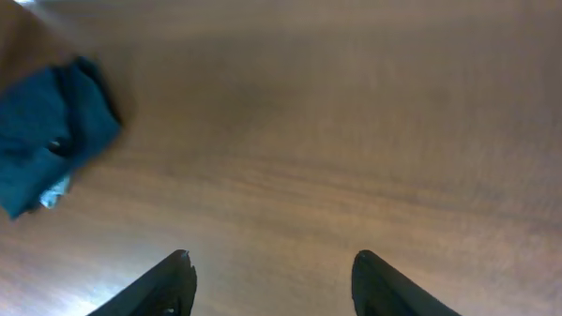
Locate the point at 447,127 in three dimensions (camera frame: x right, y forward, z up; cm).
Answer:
(20.8, 38.5, 3.8)

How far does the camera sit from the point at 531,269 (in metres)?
0.319

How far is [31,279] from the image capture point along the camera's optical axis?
52.4 centimetres

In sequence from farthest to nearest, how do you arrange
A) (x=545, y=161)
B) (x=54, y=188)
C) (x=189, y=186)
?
(x=54, y=188) → (x=189, y=186) → (x=545, y=161)

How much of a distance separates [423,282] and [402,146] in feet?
0.532

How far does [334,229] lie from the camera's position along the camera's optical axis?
1.283 ft

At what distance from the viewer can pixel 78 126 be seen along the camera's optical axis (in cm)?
54.0

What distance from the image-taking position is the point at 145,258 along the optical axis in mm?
465

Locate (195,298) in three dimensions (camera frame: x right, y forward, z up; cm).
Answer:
(-11.9, 42.1, -19.6)

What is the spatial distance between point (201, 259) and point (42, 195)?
1.178 feet

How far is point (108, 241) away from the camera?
0.497 metres

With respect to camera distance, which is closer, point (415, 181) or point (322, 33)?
point (415, 181)

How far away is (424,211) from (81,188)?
0.573 m

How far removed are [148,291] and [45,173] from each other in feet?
1.895

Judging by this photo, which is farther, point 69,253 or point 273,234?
point 69,253

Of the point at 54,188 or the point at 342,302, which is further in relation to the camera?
the point at 54,188

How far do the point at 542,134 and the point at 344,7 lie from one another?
321 millimetres

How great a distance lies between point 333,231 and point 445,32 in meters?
0.313

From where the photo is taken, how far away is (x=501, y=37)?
0.397 m

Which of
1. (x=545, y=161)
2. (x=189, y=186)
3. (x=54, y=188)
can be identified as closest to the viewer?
(x=545, y=161)

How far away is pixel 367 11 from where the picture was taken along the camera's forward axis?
18.60 inches

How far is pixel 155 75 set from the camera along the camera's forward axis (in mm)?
580

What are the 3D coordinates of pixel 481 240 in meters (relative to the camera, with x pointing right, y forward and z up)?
(0.220, 0.339, -0.091)
